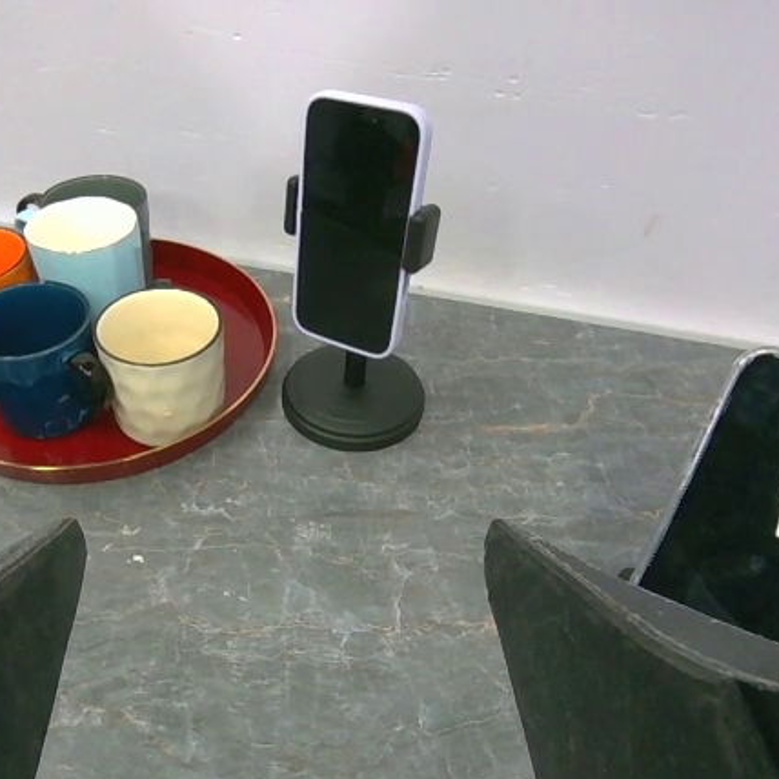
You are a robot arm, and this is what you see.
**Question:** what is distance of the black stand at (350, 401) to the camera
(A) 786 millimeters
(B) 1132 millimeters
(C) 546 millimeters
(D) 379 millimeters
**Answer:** (C)

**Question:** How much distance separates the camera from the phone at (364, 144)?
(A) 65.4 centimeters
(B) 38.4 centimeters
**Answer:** (B)

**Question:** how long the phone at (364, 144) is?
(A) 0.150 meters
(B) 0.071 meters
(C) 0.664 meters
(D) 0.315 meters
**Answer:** (A)

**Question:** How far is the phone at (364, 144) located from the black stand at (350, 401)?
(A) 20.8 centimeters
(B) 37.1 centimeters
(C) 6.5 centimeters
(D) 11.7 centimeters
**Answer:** (A)

